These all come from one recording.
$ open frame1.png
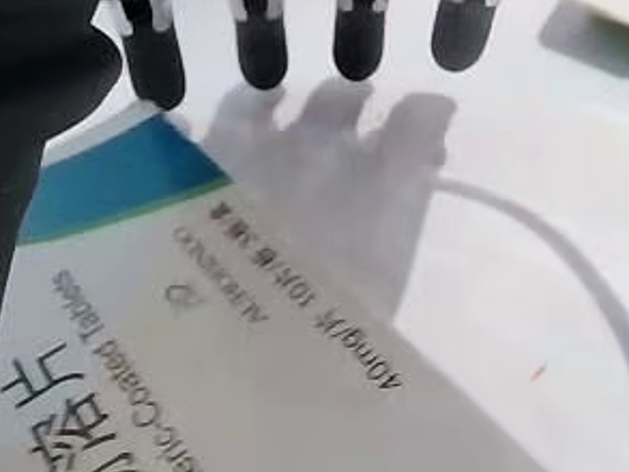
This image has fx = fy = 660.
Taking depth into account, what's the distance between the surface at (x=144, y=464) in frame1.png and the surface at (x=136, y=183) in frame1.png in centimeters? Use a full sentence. The distance separating the surface at (x=144, y=464) in frame1.png and the surface at (x=136, y=183) in frame1.png is roughly 4 centimetres.
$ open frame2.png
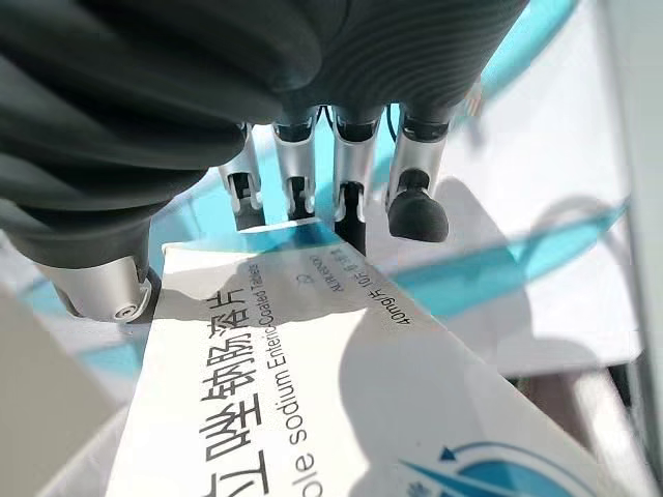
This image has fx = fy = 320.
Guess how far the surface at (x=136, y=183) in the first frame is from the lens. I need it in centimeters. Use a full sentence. The distance from the camera to the surface at (x=136, y=183) in the first frame is 10 centimetres.
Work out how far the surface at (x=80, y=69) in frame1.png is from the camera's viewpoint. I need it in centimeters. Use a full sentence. The surface at (x=80, y=69) in frame1.png appears at a camera distance of 5 centimetres.
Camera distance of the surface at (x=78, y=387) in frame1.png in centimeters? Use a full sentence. Looking through the camera, the surface at (x=78, y=387) in frame1.png is about 8 centimetres away.
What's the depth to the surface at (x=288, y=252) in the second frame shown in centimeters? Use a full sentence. The surface at (x=288, y=252) in the second frame shown sits 10 centimetres from the camera.
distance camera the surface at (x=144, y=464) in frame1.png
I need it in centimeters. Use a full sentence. From where the picture was taken, the surface at (x=144, y=464) in frame1.png is about 8 centimetres away.
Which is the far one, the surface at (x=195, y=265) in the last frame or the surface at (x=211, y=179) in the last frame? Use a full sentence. Of the surface at (x=195, y=265) in the last frame and the surface at (x=211, y=179) in the last frame, the camera is farther from the surface at (x=211, y=179) in the last frame.
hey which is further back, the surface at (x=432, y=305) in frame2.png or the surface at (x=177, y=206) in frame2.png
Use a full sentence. From the camera's viewpoint, the farther of the surface at (x=432, y=305) in frame2.png and the surface at (x=177, y=206) in frame2.png is the surface at (x=177, y=206) in frame2.png.
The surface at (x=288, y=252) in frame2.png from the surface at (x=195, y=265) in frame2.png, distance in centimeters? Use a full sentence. The surface at (x=288, y=252) in frame2.png and the surface at (x=195, y=265) in frame2.png are 3 centimetres apart.
